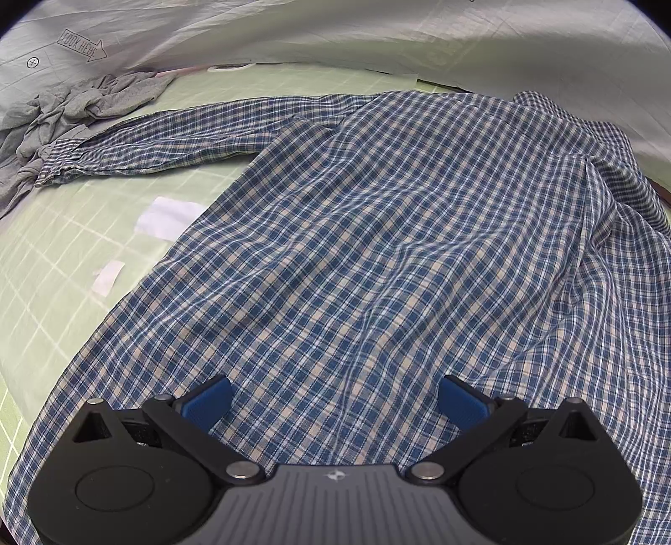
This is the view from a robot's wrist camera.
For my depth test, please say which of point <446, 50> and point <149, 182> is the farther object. point <446, 50>
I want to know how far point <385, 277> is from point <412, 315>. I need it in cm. around 3.4 cm
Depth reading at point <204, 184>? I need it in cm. around 22.8 cm
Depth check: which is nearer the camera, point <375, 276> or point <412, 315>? point <412, 315>
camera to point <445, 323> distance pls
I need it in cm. around 15.8 cm
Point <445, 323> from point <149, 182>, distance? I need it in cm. around 27.6 cm
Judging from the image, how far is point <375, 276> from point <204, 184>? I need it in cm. around 16.3 cm
